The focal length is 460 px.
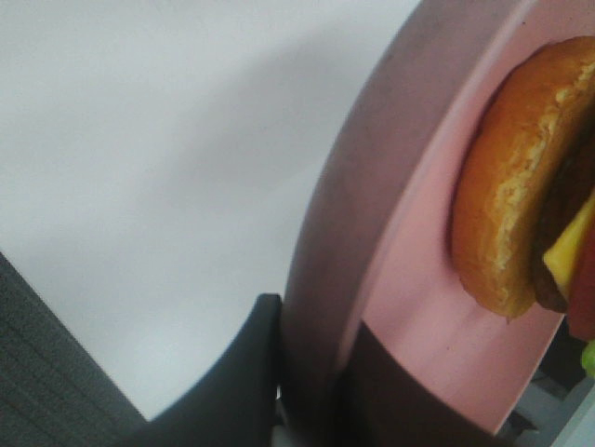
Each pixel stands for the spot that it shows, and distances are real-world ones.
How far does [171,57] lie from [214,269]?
13.5 centimetres

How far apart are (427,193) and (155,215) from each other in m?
0.180

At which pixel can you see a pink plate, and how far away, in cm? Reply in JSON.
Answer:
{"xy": [409, 234], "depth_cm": 13.8}

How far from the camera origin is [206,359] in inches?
12.95

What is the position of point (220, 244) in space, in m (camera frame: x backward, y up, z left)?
(-0.306, -0.025, 0.050)

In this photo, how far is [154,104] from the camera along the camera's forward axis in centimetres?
25.1

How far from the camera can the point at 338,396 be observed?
3.19 inches

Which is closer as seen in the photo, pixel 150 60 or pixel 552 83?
pixel 552 83

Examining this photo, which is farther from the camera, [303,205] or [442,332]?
[303,205]

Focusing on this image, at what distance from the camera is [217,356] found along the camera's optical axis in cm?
33.4

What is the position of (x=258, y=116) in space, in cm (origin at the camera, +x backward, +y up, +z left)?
(-29.5, 5.6, 2.4)

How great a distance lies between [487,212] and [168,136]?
185 millimetres

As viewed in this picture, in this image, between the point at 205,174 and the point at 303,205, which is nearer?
the point at 205,174

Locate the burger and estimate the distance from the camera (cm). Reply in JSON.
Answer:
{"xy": [511, 196], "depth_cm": 12.7}

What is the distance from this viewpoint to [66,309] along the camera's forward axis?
0.256 metres

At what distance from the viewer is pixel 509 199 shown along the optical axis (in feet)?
0.419

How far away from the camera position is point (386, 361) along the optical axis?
0.085m

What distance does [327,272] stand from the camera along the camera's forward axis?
7.8 cm

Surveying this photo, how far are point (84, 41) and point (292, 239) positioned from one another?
188 millimetres
